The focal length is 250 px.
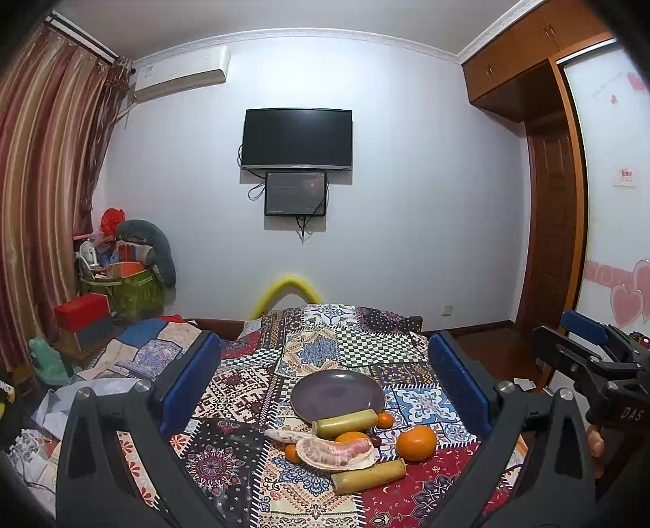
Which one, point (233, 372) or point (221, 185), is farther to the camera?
point (221, 185)

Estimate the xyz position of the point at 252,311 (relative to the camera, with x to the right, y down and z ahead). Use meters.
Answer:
(-0.531, 0.354, 1.721)

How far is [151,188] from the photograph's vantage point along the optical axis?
149.6 centimetres

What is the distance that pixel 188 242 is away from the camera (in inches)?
62.72

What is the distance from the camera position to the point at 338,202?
164.3cm

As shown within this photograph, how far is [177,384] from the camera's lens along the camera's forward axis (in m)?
0.068

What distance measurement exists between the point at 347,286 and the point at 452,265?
2.807 ft

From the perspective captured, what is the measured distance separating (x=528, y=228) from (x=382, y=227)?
1.501 meters

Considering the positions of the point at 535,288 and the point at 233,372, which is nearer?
the point at 233,372

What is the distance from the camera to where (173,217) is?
1.550 meters

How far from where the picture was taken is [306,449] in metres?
0.294

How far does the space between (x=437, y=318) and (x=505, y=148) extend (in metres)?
1.668

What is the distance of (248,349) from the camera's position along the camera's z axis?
2.422ft

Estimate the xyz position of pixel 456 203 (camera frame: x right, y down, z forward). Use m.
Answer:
(1.006, -0.450, 1.705)

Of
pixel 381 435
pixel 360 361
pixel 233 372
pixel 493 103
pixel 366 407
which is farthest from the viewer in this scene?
pixel 493 103

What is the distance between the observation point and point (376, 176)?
64.14 inches

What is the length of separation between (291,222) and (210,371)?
1.591 metres

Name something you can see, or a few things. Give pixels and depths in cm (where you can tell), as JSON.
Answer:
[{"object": "mounted TV", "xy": [296, 138], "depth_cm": 148.0}, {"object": "peeled pomelo segment", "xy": [337, 451], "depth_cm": 28.4}, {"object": "smaller screen", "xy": [296, 193], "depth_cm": 154.0}, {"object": "curtain", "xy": [36, 182]}, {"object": "small tangerine", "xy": [385, 420], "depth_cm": 38.2}, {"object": "patchwork bedspread", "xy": [325, 345], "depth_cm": 69.4}]
